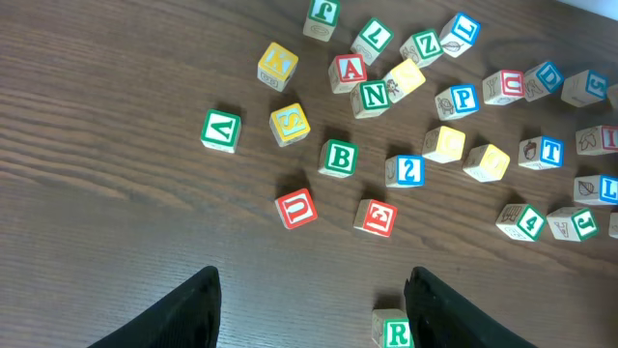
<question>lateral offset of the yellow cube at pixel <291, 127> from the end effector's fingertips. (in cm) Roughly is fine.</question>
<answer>2 cm left, roughly.</answer>
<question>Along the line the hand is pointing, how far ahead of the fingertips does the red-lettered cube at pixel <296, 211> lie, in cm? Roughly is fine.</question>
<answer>About 17 cm along the axis.</answer>
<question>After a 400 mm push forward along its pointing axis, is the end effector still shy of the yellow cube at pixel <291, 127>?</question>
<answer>no</answer>
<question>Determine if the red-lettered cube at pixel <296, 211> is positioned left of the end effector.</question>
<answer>yes</answer>
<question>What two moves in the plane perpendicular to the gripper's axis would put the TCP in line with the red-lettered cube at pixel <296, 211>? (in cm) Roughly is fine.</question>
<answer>Shift 1 cm left and 9 cm down.</answer>
